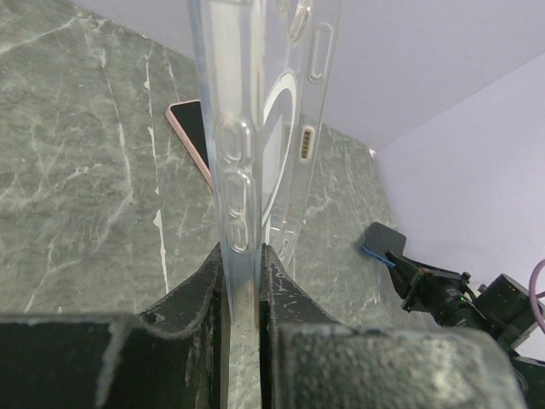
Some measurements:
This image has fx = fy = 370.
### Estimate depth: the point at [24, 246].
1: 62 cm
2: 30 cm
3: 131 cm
2

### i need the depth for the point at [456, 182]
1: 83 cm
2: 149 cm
1

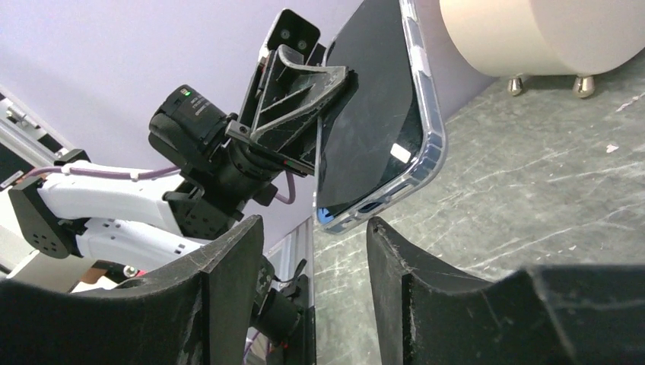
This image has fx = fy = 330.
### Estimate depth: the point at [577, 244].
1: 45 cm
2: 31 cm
2

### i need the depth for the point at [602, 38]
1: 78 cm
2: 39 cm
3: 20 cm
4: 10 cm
2

